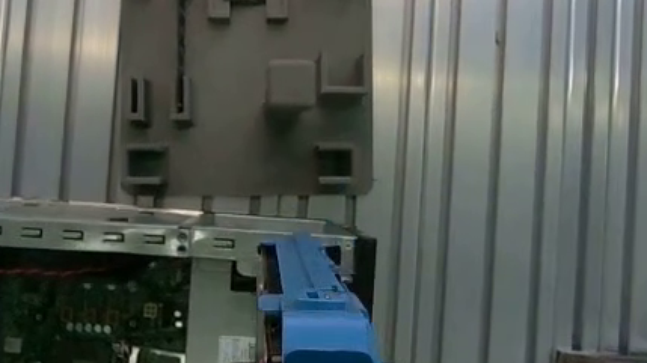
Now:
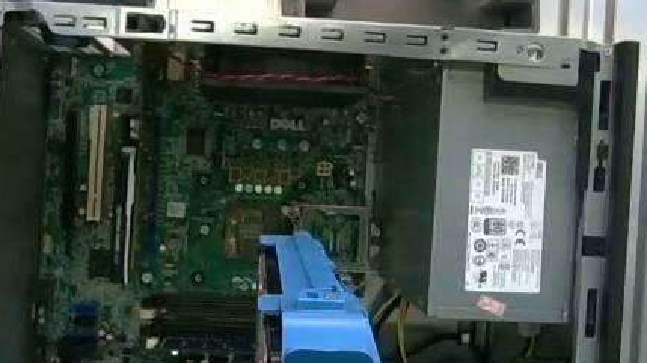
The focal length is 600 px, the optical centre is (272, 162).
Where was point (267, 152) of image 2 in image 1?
[99, 291]
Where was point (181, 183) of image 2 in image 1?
[18, 319]
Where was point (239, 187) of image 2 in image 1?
[69, 326]
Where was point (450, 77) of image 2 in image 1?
[198, 267]
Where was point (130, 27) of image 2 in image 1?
out of view
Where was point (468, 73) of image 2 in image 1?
[216, 263]
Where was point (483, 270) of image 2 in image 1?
out of view
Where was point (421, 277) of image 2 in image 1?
out of view
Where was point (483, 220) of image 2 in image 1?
out of view
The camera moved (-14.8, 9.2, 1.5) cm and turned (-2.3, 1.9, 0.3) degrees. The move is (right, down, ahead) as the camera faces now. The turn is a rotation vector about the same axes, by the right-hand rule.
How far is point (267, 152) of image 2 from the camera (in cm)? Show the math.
In image 1: (99, 291)
Lens distortion: small
Without the rotation = (99, 291) rotated by (2.3, -1.9, -0.3) degrees = (79, 268)
Parallax in x = 79 − 267 = -188 px
Pixels from centre = 79 − 272 = -193 px
Depth = (focal length × move right − pixels from centre × move ahead) / parallax = (600 × (-14.8) − (-193) × 1.5) / (-188) = (-8880 − (-289.5)) / (-188) = -8590.5 / (-188) = 45.7 cm
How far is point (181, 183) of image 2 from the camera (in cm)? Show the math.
In image 1: (18, 319)
Lens distortion: small
Without the rotation = (18, 319) rotated by (2.3, -1.9, -0.3) degrees = (-2, 297)
Parallax in x = -2 − 181 = -183 px
Pixels from centre = -2 − 272 = -274 px
Depth = (focal length × move right − pixels from centre × move ahead) / parallax = (600 × (-14.8) − (-274) × 1.5) / (-183) = (-8880 − (-411)) / (-183) = -8469 / (-183) = 46.3 cm
